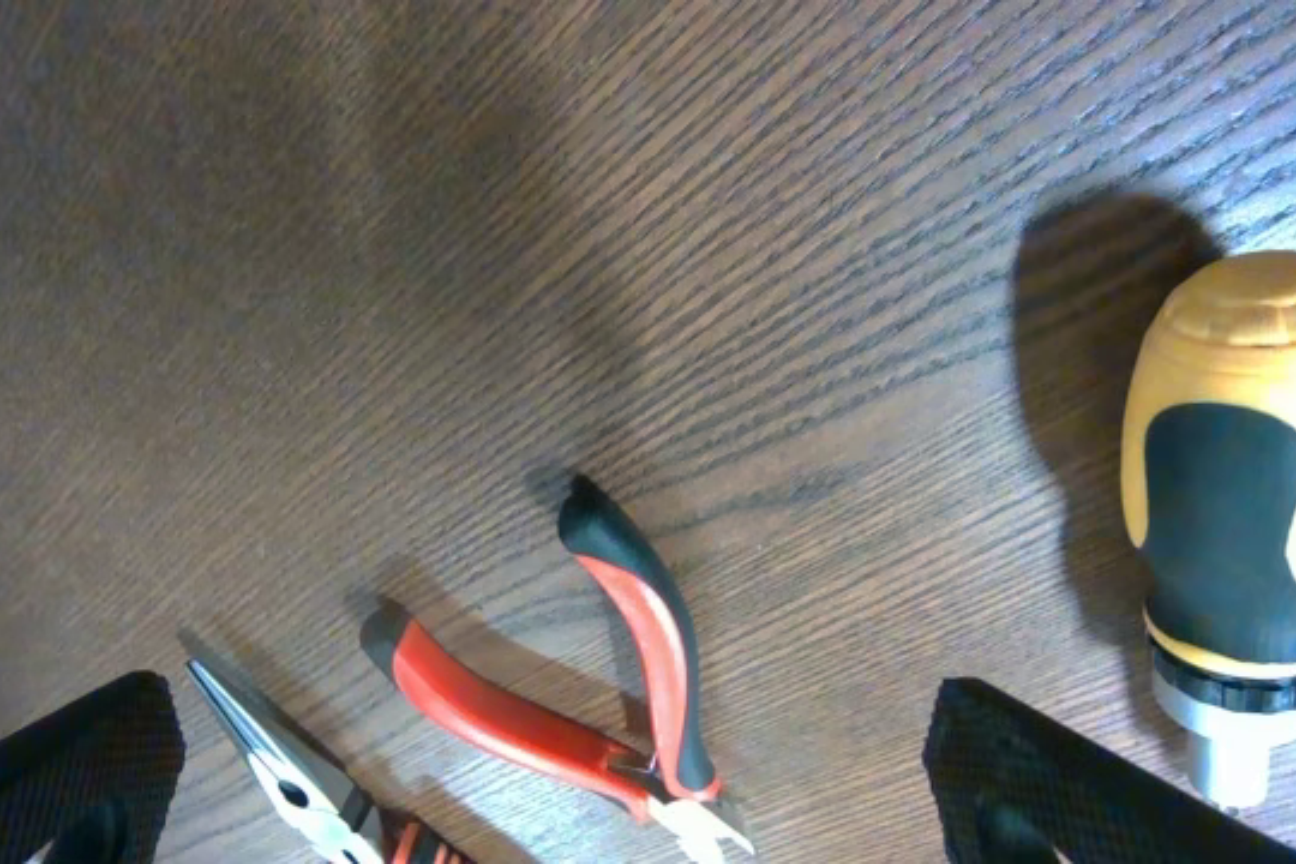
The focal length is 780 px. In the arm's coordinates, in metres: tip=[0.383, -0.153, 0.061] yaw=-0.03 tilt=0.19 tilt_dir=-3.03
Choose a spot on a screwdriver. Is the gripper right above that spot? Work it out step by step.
Screwdriver: pixel (1222, 490)
Spot straight below the gripper: (620, 454)
Offset right in the image ≈ 0.089 m
Offset up in the image ≈ 0.017 m (measured parallel to the ground, though from here the point appears below the landing spot)
Image right, in the arm's axes = (cos(yaw), sin(yaw)) = (cos(-0.03), sin(-0.03)) = (1.000, -0.030)
Image up, in the arm's axes = (-sin(yaw), cos(yaw)) = (0.030, 1.000)
Move = offset right × image right + offset up × image up = 0.089 × (1.000, -0.030) + 0.017 × (0.030, 1.000) = (0.090, 0.014) m
New position = tip + move = (0.383, -0.153) + (0.090, 0.014) = (0.473, -0.139) m
Distance to move = √(0.090² + 0.014²) = 0.091 m
Lined up (within 0.02 m)? 0.091 ≥ 0.02, so no
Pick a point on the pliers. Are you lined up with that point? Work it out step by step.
Pliers: pixel (322, 802)
Spot straight below the gripper: (620, 454)
Offset right in the image ≈ -0.074 m
Offset up in the image ≈ -0.108 m
Image right, in the arm's axes = (cos(yaw), sin(yaw)) = (cos(-0.03), sin(-0.03)) = (1.000, -0.030)
Image up, in the arm's axes = (-sin(yaw), cos(yaw)) = (0.030, 1.000)
Move = offset right × image right + offset up × image up = -0.074 × (1.000, -0.030) + (-0.108) × (0.030, 1.000) = (-0.077, -0.106) m
New position = tip + move = (0.383, -0.153) + (-0.077, -0.106) = (0.306, -0.259) m
Distance to move = √((-0.077)² + (-0.106)²) = 0.131 m
Lined up (within 0.02 m)? 0.131 ≥ 0.02, so no
